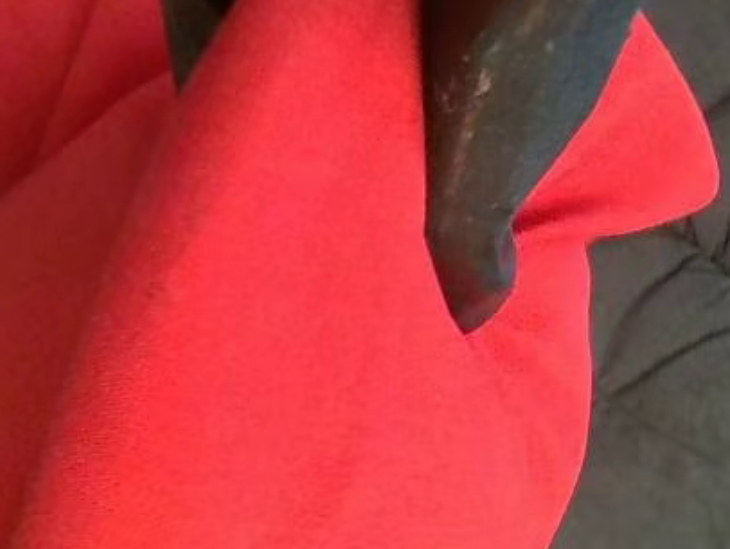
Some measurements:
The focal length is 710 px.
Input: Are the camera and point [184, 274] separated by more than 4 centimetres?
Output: yes
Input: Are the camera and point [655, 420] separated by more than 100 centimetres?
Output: no
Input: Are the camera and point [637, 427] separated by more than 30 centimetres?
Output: yes
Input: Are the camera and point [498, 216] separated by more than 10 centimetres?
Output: no
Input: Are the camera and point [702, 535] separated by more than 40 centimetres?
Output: yes
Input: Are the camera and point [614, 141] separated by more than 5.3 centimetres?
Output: yes
